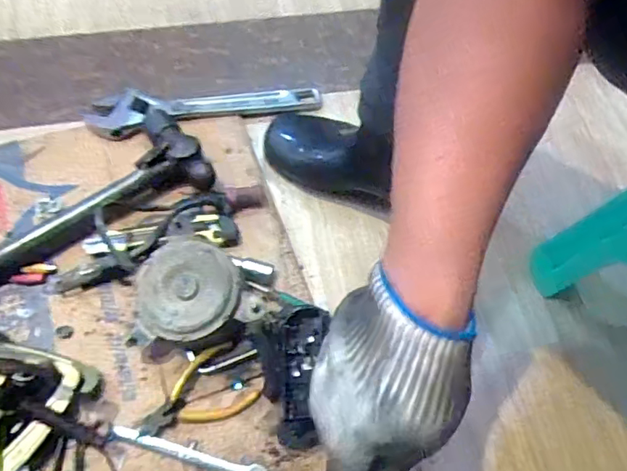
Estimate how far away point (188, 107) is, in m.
0.69
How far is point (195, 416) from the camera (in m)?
0.51
